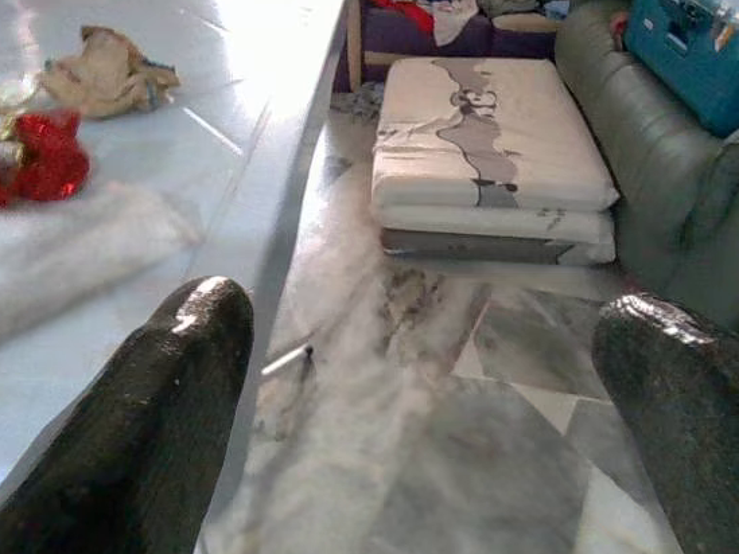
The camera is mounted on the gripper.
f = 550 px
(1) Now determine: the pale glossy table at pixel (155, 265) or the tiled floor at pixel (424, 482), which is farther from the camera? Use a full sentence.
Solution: Of the pale glossy table at pixel (155, 265) and the tiled floor at pixel (424, 482), the more remote from the camera is the tiled floor.
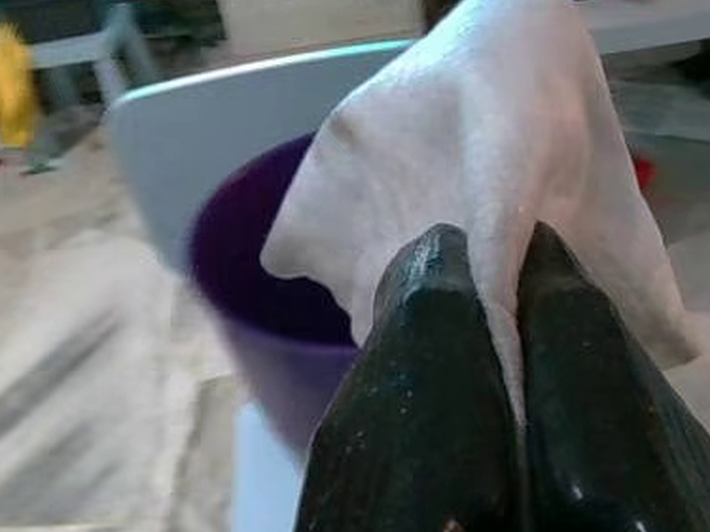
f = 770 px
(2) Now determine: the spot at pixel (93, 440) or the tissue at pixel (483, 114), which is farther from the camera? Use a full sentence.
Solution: Of the spot at pixel (93, 440) and the tissue at pixel (483, 114), the more remote from the camera is the spot at pixel (93, 440).
